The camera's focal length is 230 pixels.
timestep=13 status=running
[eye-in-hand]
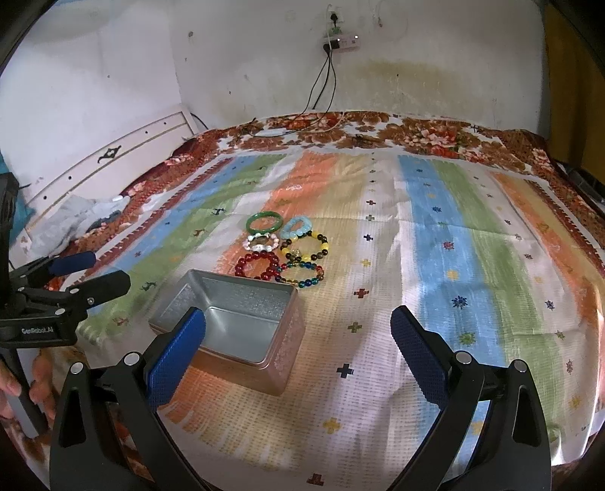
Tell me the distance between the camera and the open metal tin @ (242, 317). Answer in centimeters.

27.7

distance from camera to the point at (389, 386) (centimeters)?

18.6

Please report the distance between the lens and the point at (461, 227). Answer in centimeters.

36.5

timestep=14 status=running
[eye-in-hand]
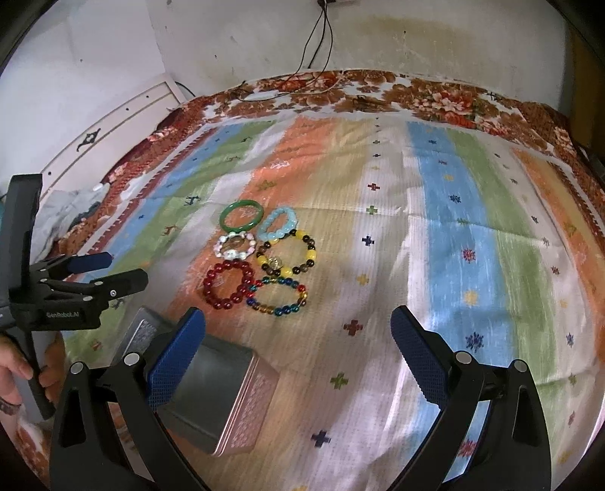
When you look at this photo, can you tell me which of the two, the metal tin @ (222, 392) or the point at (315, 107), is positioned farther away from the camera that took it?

point at (315, 107)

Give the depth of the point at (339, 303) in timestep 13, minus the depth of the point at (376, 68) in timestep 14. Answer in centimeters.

-43.1

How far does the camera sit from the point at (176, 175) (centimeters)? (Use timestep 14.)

51.9

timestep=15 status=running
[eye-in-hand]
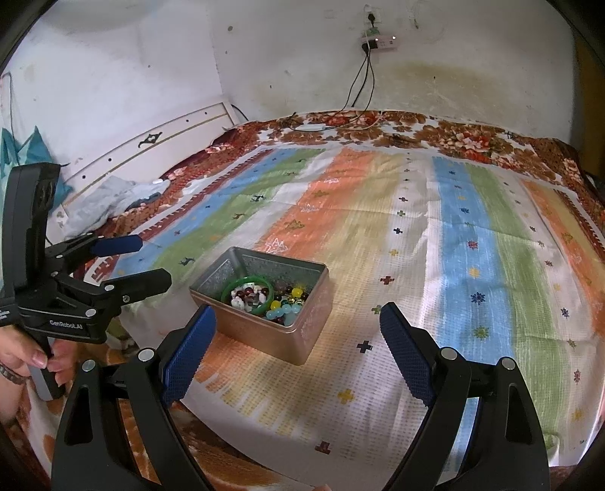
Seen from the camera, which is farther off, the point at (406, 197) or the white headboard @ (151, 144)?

white headboard @ (151, 144)

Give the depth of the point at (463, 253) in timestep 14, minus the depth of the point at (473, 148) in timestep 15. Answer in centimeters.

-40.7

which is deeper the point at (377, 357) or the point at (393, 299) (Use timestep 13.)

point at (393, 299)

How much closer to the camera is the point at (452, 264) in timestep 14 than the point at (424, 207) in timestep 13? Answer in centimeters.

17.7

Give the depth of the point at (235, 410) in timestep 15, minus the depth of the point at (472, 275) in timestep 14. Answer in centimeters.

-5.1

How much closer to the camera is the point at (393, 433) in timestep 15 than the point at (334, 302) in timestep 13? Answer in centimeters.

14.1

